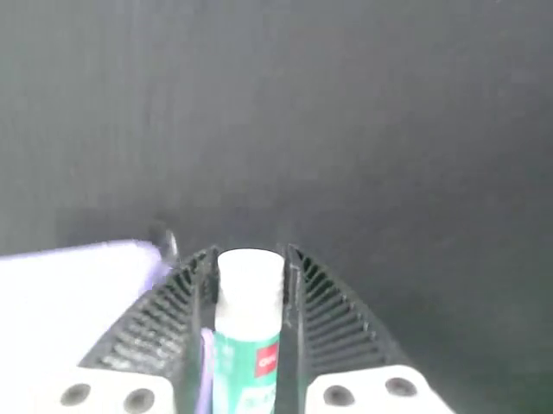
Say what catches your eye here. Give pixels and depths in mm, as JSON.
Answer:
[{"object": "stick", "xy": [249, 328], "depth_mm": 125}]

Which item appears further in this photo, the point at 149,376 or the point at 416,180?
the point at 416,180

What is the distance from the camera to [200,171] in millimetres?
216

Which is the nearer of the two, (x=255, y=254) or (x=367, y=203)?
(x=255, y=254)

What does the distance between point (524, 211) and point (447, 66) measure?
0.247 feet

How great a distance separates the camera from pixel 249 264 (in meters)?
0.130

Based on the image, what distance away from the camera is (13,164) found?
0.243 metres

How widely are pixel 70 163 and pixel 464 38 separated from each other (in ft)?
0.725

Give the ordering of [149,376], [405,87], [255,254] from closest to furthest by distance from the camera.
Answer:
[149,376] → [255,254] → [405,87]

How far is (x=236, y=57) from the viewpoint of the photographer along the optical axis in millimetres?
207

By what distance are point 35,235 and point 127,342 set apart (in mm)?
192

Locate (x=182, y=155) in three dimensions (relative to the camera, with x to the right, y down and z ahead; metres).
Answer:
(-0.050, -0.026, 0.218)

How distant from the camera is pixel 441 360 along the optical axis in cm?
19.1

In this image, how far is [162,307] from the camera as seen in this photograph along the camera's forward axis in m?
0.099

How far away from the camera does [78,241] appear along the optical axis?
0.778 feet

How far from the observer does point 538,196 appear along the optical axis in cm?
17.7

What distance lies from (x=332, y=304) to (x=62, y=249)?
0.648 ft

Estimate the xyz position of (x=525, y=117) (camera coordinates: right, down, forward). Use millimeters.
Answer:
(114, -38, 176)
